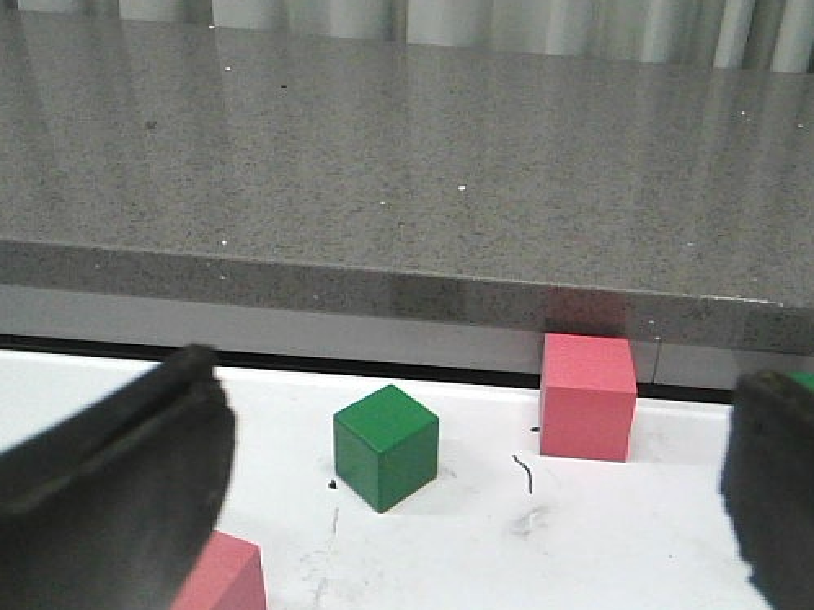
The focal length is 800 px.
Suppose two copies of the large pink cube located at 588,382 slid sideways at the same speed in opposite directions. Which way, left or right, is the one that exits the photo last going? Left.
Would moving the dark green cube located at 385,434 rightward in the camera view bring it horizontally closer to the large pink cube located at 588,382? Yes.
